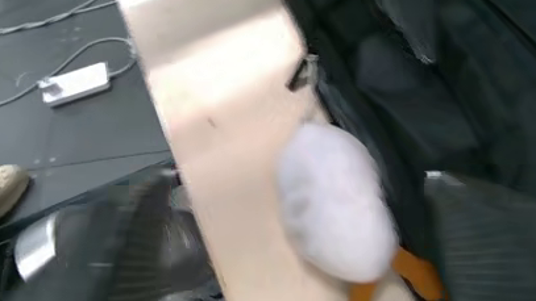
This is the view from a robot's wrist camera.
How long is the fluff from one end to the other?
Roughly 9.2 cm.
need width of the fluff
5.4 cm or so.
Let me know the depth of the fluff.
Close to 26.1 cm.
